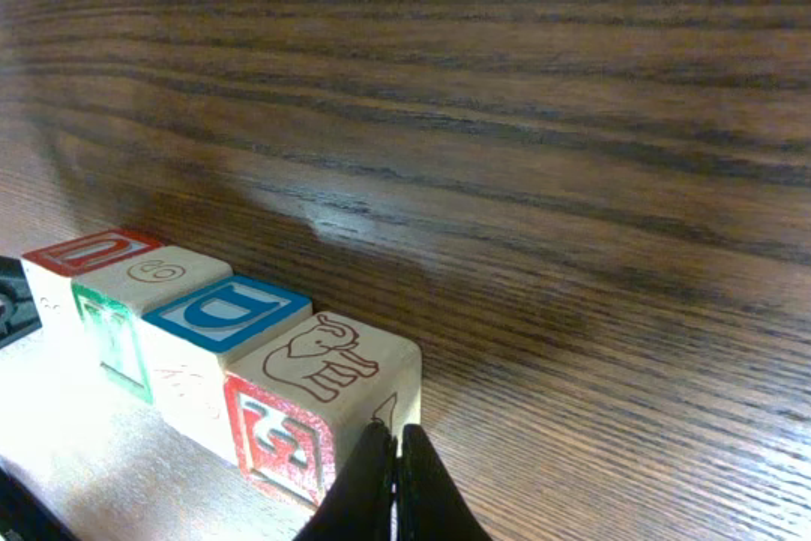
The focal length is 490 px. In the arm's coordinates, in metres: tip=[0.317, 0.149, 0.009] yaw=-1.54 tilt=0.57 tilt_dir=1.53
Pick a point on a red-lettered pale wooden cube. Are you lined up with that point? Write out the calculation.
Red-lettered pale wooden cube: at (328, 380)
Where the gripper would land: (435, 399)
Error right in the picture: about -0.013 m
Error up in the picture: about 0.013 m
Picture right, in the arm's axes = (cos(yaw), sin(yaw)) = (cos(-1.54), sin(-1.54)) = (0.031, -1.000)
Picture up, in the arm's axes = (-sin(yaw), cos(yaw)) = (1.000, 0.031)
Move = error right * picture right + error up * picture up = -0.013 * (0.031, -1.000) + 0.013 * (1.000, 0.031) = (0.013, 0.013) m
Goal = tip + move = (0.317, 0.149) + (0.013, 0.013) = (0.330, 0.162) m
Distance to move = sqrt(0.013^2 + 0.013^2) = 0.018 m
Lined up (within 0.02 m)? 0.018 < 0.02, so yes
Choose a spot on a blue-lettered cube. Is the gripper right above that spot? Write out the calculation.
Blue-lettered cube: at (211, 328)
Where the gripper would land: (435, 399)
Error right in the picture: about -0.044 m
Error up in the picture: about 0.016 m
Picture right, in the arm's axes = (cos(yaw), sin(yaw)) = (cos(-1.54), sin(-1.54)) = (0.031, -1.000)
Picture up, in the arm's axes = (-sin(yaw), cos(yaw)) = (1.000, 0.031)
Move = error right * picture right + error up * picture up = -0.044 * (0.031, -1.000) + 0.016 * (1.000, 0.031) = (0.015, 0.044) m
Goal = tip + move = (0.317, 0.149) + (0.015, 0.044) = (0.332, 0.193) m
Distance to move = sqrt(0.015^2 + 0.044^2) = 0.046 m
Lined up (within 0.02 m)? 0.046 >= 0.02, so no
